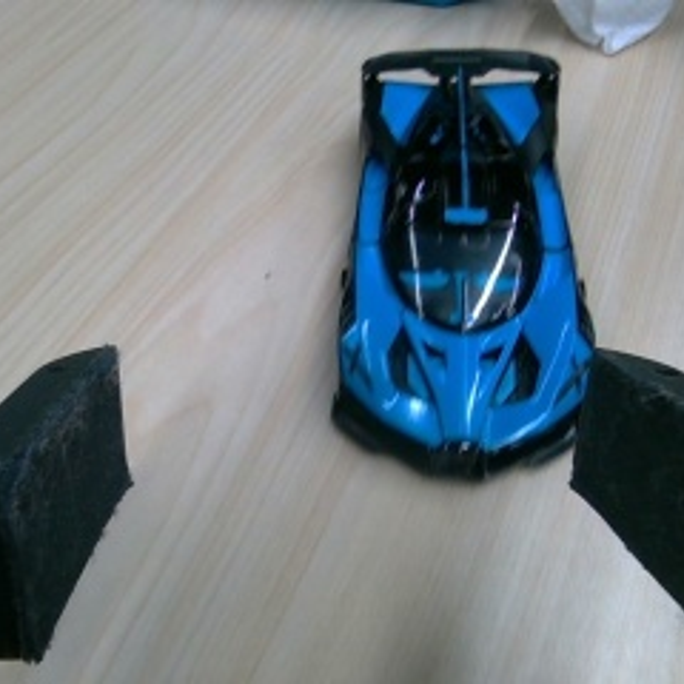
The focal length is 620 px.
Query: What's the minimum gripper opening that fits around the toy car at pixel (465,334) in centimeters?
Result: Approximately 6.3 cm
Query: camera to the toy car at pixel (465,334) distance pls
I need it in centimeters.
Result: Approximately 16.5 cm
